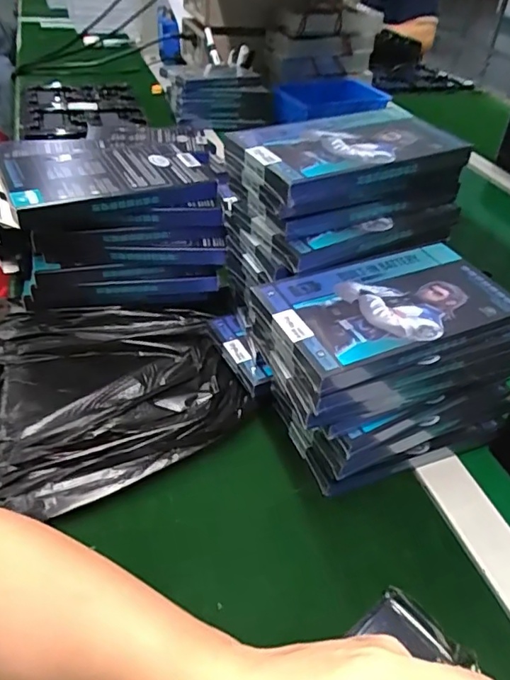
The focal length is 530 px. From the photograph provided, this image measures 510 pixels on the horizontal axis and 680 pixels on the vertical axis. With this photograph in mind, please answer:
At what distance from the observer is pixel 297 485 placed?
1.325 ft

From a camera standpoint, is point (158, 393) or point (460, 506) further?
point (158, 393)

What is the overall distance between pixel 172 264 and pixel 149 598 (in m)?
0.29

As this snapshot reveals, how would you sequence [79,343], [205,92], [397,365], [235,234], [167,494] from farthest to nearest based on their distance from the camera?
[205,92] → [79,343] → [235,234] → [167,494] → [397,365]

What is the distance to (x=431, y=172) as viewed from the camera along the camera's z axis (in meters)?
0.41

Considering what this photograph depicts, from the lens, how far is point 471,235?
2.986ft

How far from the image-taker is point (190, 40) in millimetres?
1157

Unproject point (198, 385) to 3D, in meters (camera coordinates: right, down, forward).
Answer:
(-0.050, 0.040, 0.469)

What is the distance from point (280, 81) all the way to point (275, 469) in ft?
2.69

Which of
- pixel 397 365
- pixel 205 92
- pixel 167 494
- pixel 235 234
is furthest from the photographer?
pixel 205 92

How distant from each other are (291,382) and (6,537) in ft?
0.62

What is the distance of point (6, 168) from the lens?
1.420 feet

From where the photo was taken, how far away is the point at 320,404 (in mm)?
319

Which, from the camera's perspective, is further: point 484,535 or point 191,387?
point 191,387

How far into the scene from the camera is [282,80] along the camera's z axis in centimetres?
98.8

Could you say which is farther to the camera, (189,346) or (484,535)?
(189,346)

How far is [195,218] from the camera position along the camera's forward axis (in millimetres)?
466

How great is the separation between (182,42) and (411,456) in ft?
3.63

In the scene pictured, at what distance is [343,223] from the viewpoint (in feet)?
1.32

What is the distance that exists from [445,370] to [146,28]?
1.23 m

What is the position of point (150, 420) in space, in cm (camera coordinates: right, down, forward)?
(-8.4, 6.5, 43.0)

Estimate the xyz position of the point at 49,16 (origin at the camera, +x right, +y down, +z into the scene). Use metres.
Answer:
(-0.658, -1.038, 1.712)

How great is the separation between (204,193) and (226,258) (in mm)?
58
